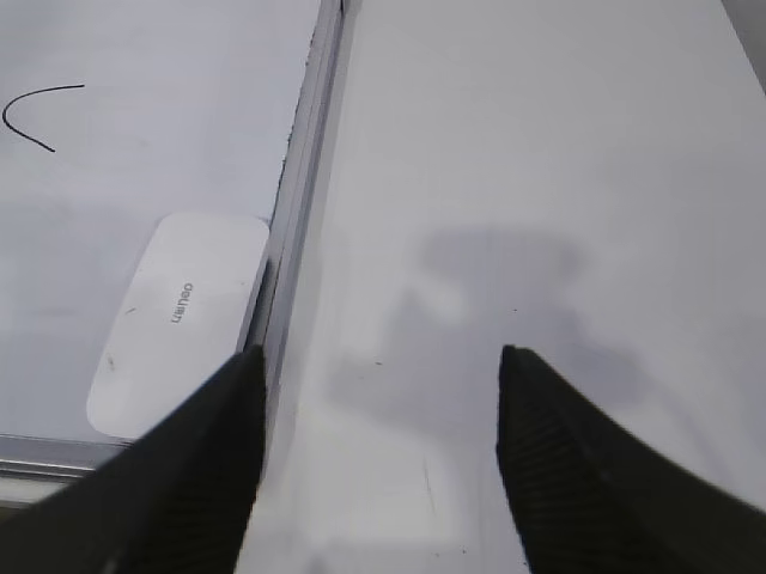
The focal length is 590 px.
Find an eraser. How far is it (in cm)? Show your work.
Position in the image: (177, 324)
Endpoints: (121, 304), (234, 347)
Size in pixels = √((234 − 121)² + (347 − 304)²) = 121 px
Real size ≈ 6.2 cm
Depth = focal length × real size / size in pixels = 590 × 6.2 / 121 = 30.2 cm
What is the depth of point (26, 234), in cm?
35.6
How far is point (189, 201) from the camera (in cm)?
37.7
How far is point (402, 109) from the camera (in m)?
0.45
